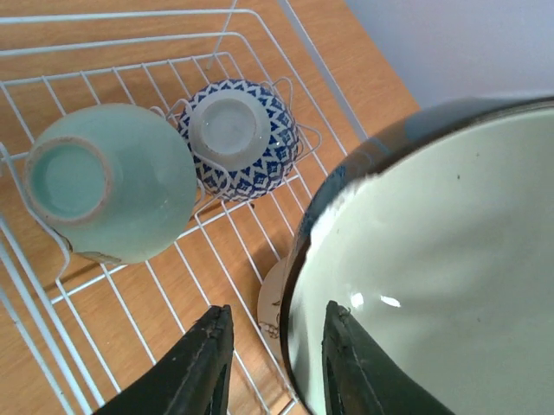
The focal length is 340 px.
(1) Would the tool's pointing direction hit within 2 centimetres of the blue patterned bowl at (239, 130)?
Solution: no
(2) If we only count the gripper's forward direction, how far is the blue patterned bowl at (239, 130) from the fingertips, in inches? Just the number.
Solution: 8.0
